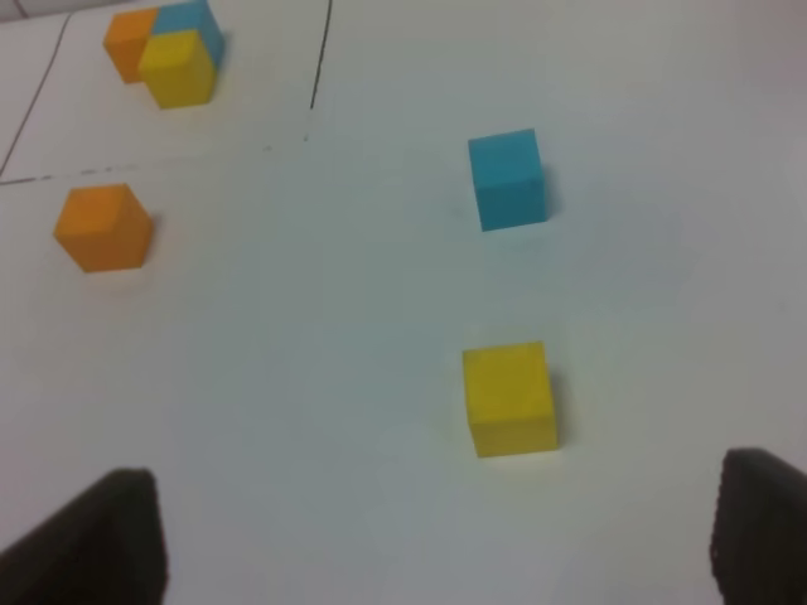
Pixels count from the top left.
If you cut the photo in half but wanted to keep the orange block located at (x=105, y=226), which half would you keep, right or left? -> left
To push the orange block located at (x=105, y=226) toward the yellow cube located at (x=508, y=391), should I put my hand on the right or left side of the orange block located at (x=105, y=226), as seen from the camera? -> left
